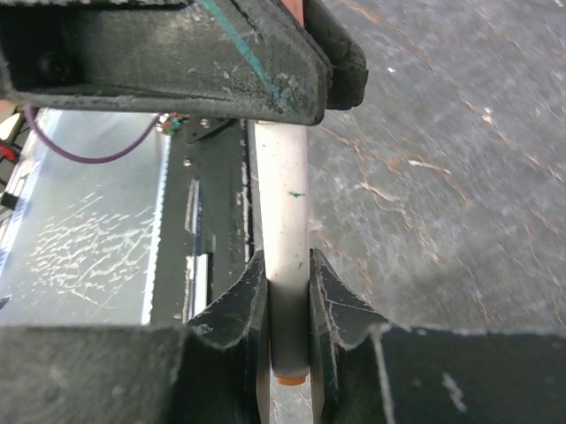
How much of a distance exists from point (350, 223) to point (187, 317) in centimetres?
16.6

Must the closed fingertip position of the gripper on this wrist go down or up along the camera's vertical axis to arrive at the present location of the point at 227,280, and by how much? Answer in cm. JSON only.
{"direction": "down", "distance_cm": 4.3}

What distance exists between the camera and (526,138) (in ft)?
0.814

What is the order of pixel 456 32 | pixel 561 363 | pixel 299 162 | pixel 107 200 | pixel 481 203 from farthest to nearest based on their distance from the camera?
pixel 107 200 > pixel 456 32 > pixel 481 203 > pixel 299 162 > pixel 561 363

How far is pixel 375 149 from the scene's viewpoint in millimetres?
315

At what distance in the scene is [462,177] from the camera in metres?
0.260

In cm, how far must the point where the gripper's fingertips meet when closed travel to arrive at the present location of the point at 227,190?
25.4

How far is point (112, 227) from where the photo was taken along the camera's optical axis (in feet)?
1.570

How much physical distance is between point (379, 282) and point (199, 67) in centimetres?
20.9

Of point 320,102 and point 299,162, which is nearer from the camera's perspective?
point 320,102

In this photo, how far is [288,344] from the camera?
11.5cm

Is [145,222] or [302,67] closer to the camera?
[302,67]

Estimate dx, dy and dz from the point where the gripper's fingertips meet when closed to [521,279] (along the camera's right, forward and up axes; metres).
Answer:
(0.132, 0.063, -0.021)

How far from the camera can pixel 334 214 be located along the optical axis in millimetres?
306

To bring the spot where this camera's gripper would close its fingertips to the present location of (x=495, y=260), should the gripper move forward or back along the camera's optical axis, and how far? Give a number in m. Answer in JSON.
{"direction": "forward", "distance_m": 0.075}

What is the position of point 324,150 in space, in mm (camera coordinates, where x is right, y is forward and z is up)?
(38, 347, 56)

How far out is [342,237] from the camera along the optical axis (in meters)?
0.292

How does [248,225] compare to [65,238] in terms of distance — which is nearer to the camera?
[248,225]

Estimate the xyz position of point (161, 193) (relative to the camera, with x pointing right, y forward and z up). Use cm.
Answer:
(-14.3, 45.4, 2.1)

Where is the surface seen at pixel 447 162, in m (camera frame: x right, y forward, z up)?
(0.119, 0.272, 0.036)

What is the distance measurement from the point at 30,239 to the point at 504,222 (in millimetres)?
641

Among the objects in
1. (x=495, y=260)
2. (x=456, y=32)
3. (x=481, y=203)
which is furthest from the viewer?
(x=456, y=32)

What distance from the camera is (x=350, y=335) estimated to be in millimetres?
70

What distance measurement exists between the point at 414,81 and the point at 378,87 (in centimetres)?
3.4

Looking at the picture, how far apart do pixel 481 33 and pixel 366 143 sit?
131mm

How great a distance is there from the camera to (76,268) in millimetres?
481

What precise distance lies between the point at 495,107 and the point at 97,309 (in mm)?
424
